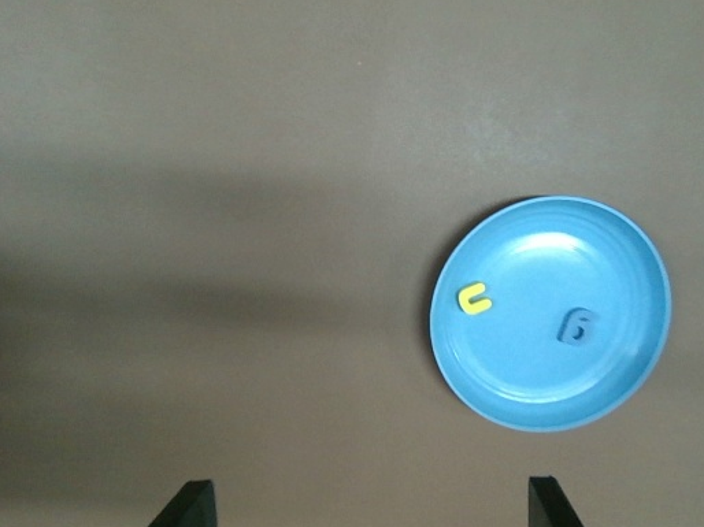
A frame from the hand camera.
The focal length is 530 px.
How far does the camera sit from the blue plate at (x=549, y=311)? Round it. Answer: 0.44 m.
From this photo, how wide is the blue plate at (x=549, y=311)? Round it. Answer: 0.20 m.
